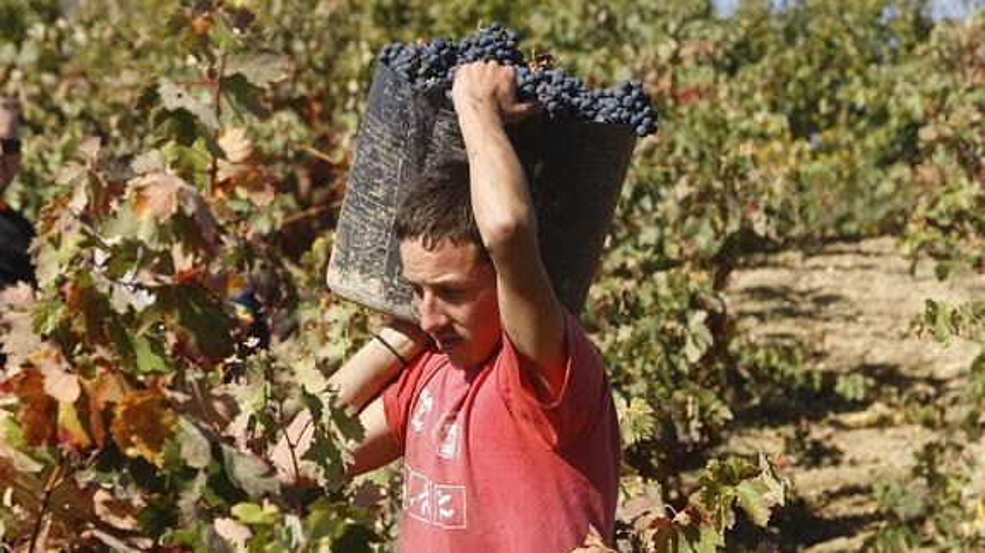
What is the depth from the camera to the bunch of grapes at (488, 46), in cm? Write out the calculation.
Opposite edges: (458, 55), (524, 57)
Physical size across the view ≈ 7.4 cm
Size in the image = √((524 − 458)² + (57 − 55)²) = 66 px
Focal length ≈ 6320 px
Depth = focal length × physical size ÷ size in the image = 6320 × 7.4 ÷ 66 = 708.6 cm
